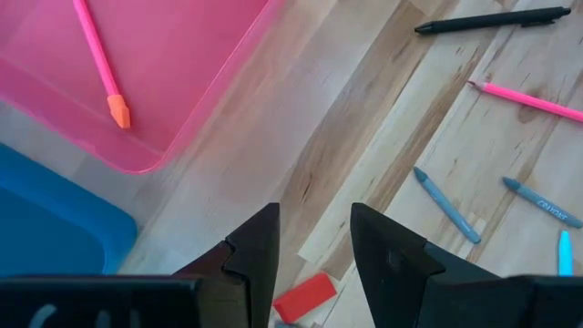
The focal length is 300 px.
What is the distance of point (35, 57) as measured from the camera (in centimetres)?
21.4

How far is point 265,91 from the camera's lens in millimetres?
236

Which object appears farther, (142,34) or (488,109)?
(488,109)

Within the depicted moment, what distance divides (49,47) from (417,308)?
0.925 ft

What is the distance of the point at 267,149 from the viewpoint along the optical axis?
23.7 cm

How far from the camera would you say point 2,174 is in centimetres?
17.0

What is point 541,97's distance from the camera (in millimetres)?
265

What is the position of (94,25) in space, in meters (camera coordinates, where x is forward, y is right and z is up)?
(0.218, -0.149, 0.106)

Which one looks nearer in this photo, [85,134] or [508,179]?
[85,134]

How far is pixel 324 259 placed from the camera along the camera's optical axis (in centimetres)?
24.5

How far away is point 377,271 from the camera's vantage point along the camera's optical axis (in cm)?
8.2

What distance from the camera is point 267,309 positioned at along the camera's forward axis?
0.265 feet

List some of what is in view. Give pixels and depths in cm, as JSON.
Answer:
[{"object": "red eraser", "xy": [305, 298], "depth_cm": 24.1}]

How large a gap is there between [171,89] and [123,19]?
0.205ft

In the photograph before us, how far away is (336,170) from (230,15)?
0.149m

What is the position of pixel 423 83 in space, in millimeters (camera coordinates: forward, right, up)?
(252, 111, 71)

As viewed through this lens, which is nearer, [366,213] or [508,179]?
[366,213]

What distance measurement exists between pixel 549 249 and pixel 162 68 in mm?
373
